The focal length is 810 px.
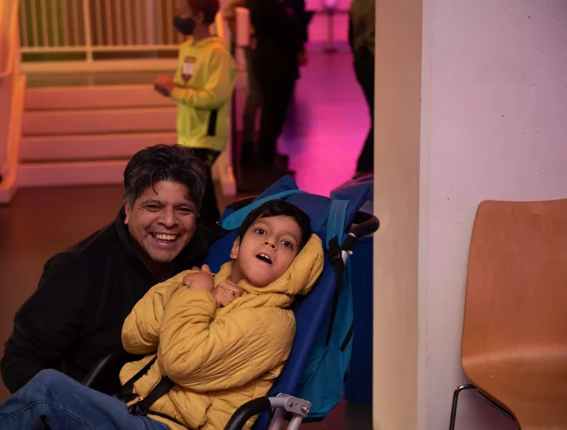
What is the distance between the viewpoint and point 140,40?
1080 centimetres

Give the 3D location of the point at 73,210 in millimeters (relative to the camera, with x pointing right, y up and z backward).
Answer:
(-1772, 36, -6855)

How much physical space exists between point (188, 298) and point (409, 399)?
3.75 ft

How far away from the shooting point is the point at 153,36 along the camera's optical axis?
10.8 metres

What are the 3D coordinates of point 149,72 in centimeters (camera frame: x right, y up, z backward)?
(-168, 179, -1020)

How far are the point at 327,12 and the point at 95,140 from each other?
24.2 ft

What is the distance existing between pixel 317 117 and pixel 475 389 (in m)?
7.82

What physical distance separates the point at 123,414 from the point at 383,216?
136 cm

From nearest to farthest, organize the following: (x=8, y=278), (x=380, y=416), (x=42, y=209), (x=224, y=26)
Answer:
1. (x=380, y=416)
2. (x=8, y=278)
3. (x=42, y=209)
4. (x=224, y=26)

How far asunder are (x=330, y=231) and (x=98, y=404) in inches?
31.0

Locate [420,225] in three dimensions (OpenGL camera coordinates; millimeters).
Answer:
(447, -35, -2660)

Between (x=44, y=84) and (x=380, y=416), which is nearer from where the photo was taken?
(x=380, y=416)

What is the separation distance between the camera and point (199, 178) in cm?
229

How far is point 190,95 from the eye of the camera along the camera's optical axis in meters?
4.81

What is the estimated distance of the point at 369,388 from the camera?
362 centimetres

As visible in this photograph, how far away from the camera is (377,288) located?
124 inches

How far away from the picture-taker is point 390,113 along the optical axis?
9.36ft

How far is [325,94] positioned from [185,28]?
698 cm

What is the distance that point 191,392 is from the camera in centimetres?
206

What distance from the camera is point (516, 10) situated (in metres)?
2.57

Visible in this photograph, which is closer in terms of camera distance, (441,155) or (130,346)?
(130,346)

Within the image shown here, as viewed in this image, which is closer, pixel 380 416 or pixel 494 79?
pixel 494 79

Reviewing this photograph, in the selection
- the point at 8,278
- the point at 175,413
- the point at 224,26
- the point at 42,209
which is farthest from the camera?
the point at 224,26
